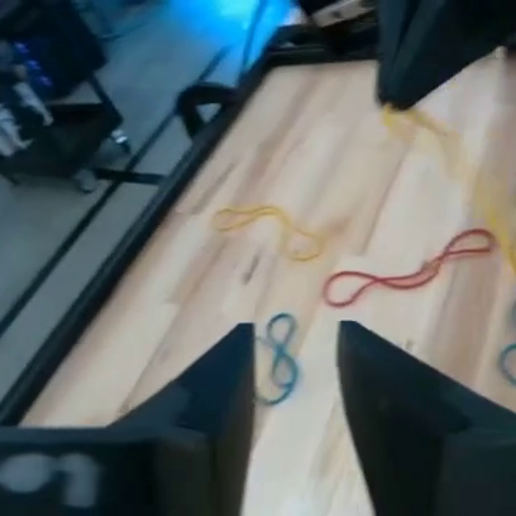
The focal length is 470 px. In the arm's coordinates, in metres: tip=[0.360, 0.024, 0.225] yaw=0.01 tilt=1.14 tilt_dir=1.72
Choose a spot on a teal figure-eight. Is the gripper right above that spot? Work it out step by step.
Teal figure-eight: at (277, 356)
Spot straight below the gripper: below the image
Gap right in the image ≈ -0.064 m
Gap up in the image ≈ 0.148 m
Image right, in the arm's axes = (cos(yaw), sin(yaw)) = (cos(0.01), sin(0.01)) = (1.000, 0.010)
Image up, in the arm's axes = (-sin(yaw), cos(yaw)) = (-0.010, 1.000)
Move = gap right × image right + gap up × image up = -0.064 × (1.000, 0.010) + 0.148 × (-0.010, 1.000) = (-0.065, 0.147) m
New position = tip + move = (0.360, 0.024) + (-0.065, 0.147) = (0.295, 0.171) m
Distance to move = √((-0.065)² + 0.147²) = 0.161 m
Lined up (within 0.02 m)? 0.161 ≥ 0.02, so no
